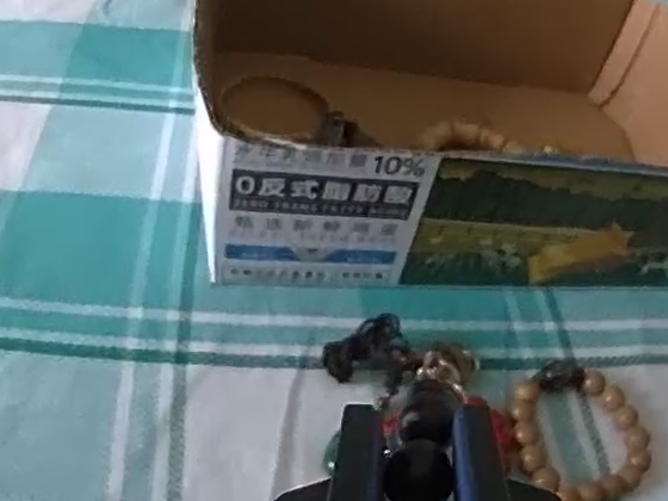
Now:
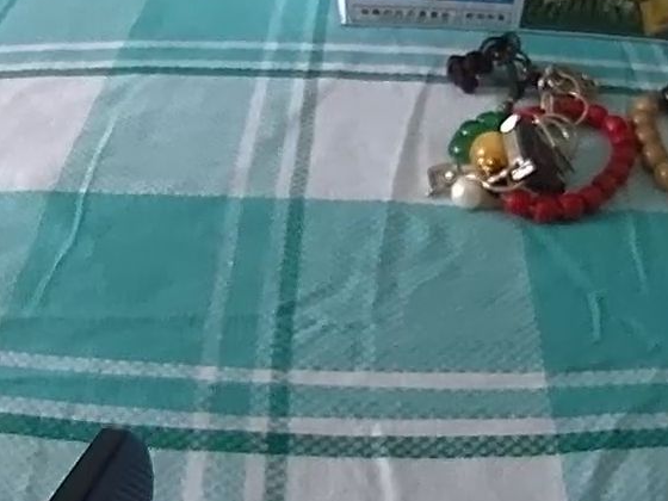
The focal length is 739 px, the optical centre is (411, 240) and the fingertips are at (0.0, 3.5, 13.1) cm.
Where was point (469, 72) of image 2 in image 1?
[345, 361]
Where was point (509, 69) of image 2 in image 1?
[387, 356]
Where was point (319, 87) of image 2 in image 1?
[187, 377]
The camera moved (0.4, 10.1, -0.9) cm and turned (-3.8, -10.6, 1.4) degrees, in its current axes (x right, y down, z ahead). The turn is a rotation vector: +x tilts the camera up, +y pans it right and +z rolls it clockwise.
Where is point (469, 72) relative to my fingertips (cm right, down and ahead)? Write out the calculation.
In image 1: (345, 361)
Lens distortion: small
Corrected for the turn = (345, 361) rotated by (3.8, 10.6, -1.4) degrees = (484, 311)
Disparity in y = 311 − 72 = 239 px
Pixels from centre = 311 − 240 = 71 px
Depth = (focal length × move down − pixels from centre × move ahead) ÷ disparity = (739 × 10.1 − 71 × (-0.9)) ÷ 239 = (7463.9 − (-63.9)) ÷ 239 = 7527.8 ÷ 239 = 31.5 cm
Right of the camera = (x − centre x) × depth ÷ focal length = (469 − 411) × 31.5 ÷ 739 = 2.5 cm
Down from the camera = (y − centre y) × depth ÷ focal length = (72 − 240) × 31.5 ÷ 739 = -7.2 cm
Offset = (right, down, depth) − fingertips = (2.5, -7.2, 31.5) − (0.0, 3.5, 13.1) = (2.5, -10.7, 18.4) cm
Would the fingertips close on that exact spot? no
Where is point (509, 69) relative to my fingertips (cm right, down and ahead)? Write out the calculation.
In image 1: (387, 356)
Lens distortion: small
Corrected for the turn = (387, 356) rotated by (3.8, 10.6, -1.4) degrees = (527, 306)
Disparity in y = 306 − 69 = 237 px
Pixels from centre = 306 − 240 = 66 px
Depth = (focal length × move down − pixels from centre × move ahead) ÷ disparity = (739 × 10.1 − 66 × (-0.9)) ÷ 237 = (7463.9 − (-59.4)) ÷ 237 = 7523.3 ÷ 237 = 31.7 cm
Right of the camera ≈ 4.3 cm
Down from the camera ≈ -7.5 cm
Offset = (right, down, depth) − fingertips = (4.3, -7.5, 31.7) − (0.0, 3.5, 13.1) = (4.3, -11.0, 18.6) cm
Would the fingertips close on that exact spot? no
